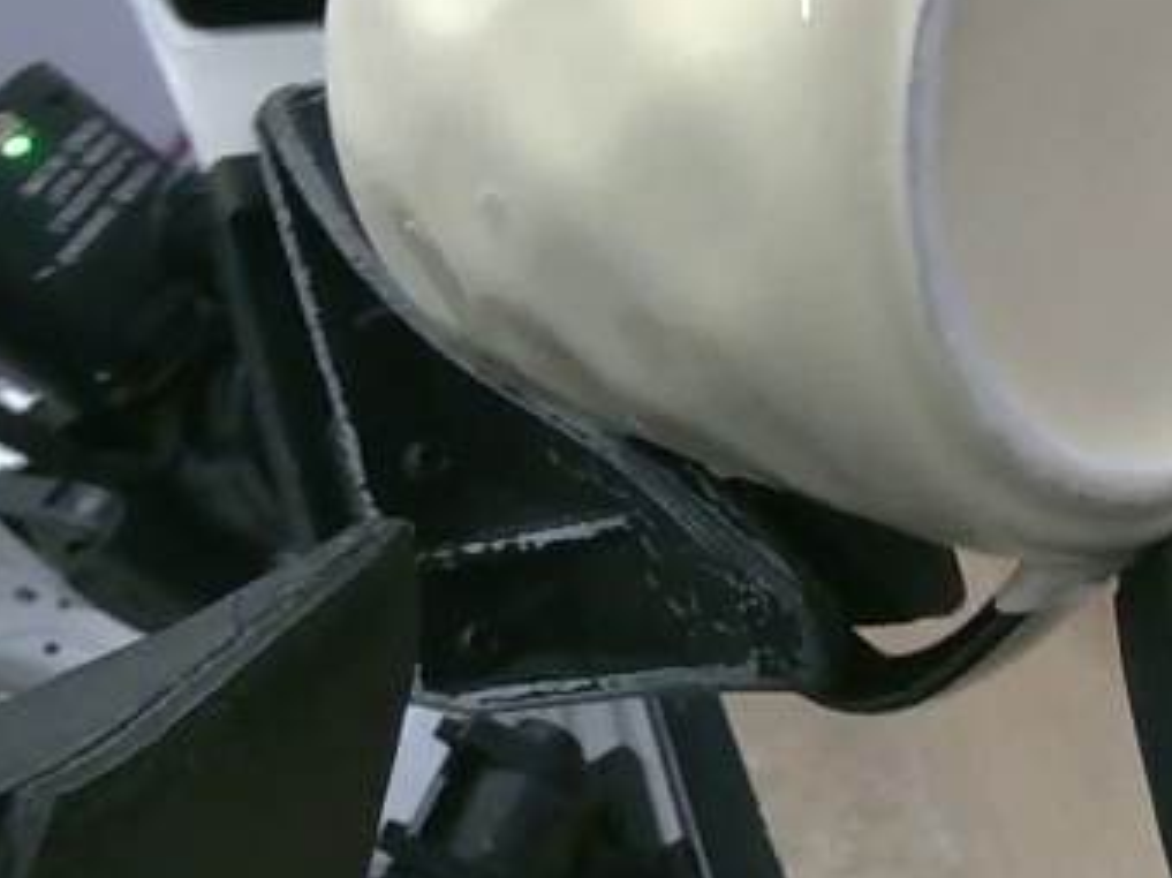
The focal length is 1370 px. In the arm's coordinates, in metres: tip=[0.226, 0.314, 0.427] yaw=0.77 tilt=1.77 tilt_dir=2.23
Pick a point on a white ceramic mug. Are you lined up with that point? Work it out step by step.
White ceramic mug: pixel (872, 39)
Going straight down, the gripper lands at: (761, 544)
Offset right in the picture ≈ 0.040 m
Offset up in the picture ≈ -0.022 m (measured in the arm's xy plane; from this camera angle, the point appears above the landing spot)
Picture right, in the arm's axes = (cos(yaw), sin(yaw)) = (cos(0.77), sin(0.77)) = (0.718, 0.696)
Picture up, in the arm's axes = (-sin(yaw), cos(yaw)) = (-0.696, 0.718)
Move = offset right · picture right + offset up · picture up = 0.040 · (0.718, 0.696) + (-0.022) · (-0.696, 0.718) = (0.044, 0.012) m
New position = tip + move = (0.226, 0.314) + (0.044, 0.012) = (0.270, 0.326) m
Length of the move = √(0.044² + 0.012²) = 0.046 m
Lined up (within 0.02 m)? 0.046 ≥ 0.02, so no
